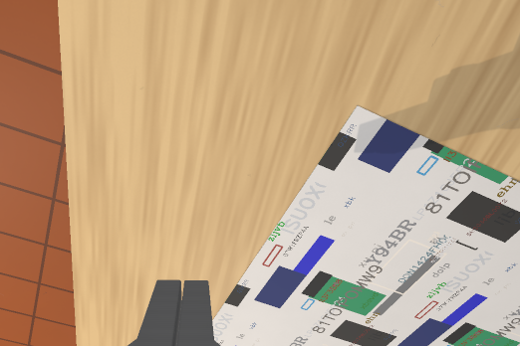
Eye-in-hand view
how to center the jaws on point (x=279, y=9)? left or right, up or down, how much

Right by 34 mm, up by 80 mm.

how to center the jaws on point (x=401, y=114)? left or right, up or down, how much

Right by 89 mm, up by 40 mm.

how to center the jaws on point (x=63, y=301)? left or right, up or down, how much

Left by 84 mm, down by 82 mm.

